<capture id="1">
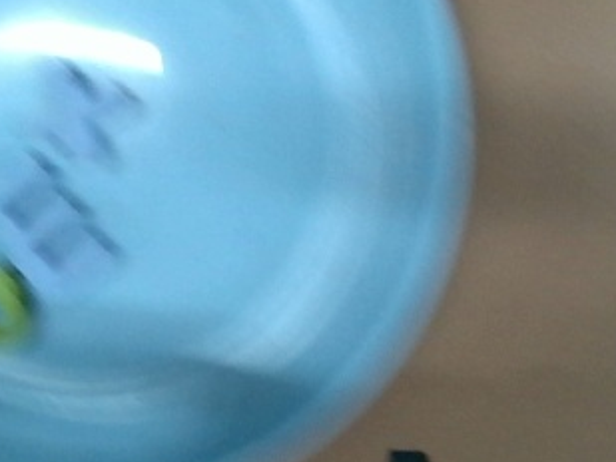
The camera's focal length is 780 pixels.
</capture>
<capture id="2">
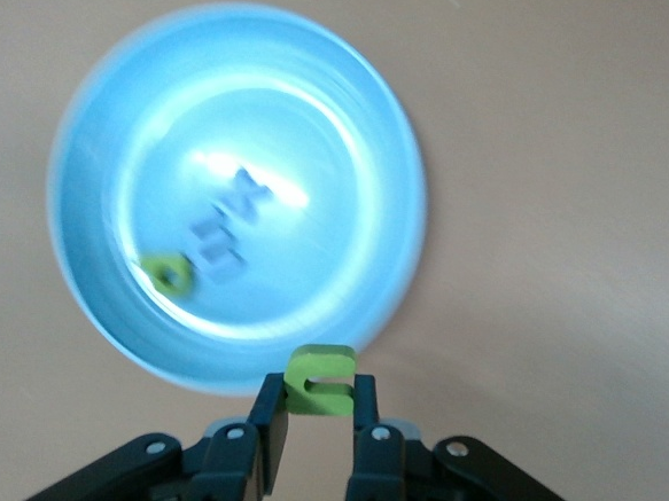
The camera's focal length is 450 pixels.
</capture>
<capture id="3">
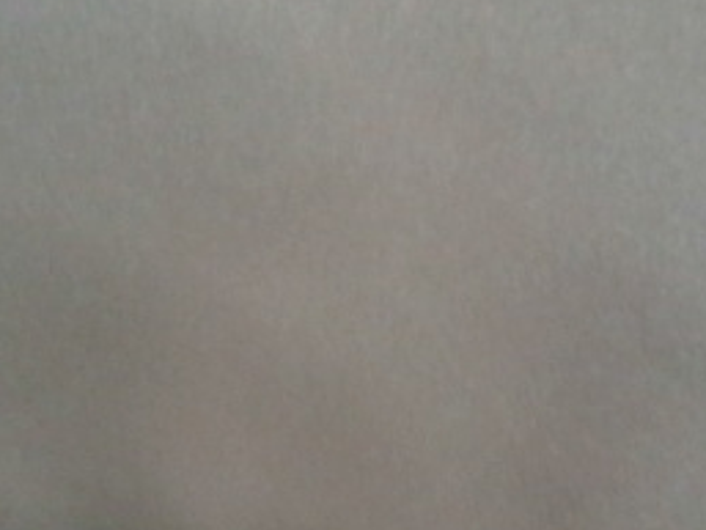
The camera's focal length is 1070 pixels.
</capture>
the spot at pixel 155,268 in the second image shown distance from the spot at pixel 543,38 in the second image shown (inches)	9.7
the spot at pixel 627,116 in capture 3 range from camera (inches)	5.4
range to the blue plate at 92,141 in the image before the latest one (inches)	9.7
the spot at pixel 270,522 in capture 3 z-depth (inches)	5.7
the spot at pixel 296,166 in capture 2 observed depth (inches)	9.7
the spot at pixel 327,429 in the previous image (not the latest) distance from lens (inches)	9.8
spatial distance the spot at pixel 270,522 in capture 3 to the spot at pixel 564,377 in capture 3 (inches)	1.8
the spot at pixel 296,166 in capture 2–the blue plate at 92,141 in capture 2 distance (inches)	4.5
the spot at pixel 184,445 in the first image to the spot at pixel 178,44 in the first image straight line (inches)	4.4
